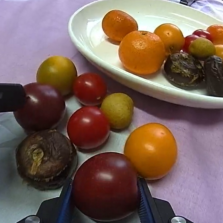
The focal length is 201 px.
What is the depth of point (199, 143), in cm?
15.0
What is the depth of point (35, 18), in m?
0.300
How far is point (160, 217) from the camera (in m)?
0.079
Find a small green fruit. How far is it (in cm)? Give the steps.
Position in the image: (116, 110)
Opposite edges: (111, 93), (128, 126)
Size in pixels = sqrt((128 - 111)**2 + (126 - 93)**2) = 37 px
True size ~ 2.8 cm
Depth = focal length * true size / size in pixels = 201 * 2.8 / 37 = 15.2 cm
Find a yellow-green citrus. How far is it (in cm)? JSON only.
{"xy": [57, 74], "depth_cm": 16.0}
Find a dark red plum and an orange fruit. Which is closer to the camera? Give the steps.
Dark red plum: pixel (105, 188), depth ~ 9.5 cm
Orange fruit: pixel (151, 151), depth ~ 11.6 cm
Compare the depths: 9.5 < 11.6
Closer to the camera: dark red plum
